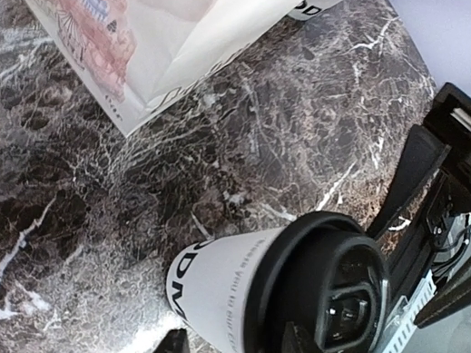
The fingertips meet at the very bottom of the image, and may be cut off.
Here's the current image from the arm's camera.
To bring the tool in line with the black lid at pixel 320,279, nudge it right.
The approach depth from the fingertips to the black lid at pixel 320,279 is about 1.5 cm.
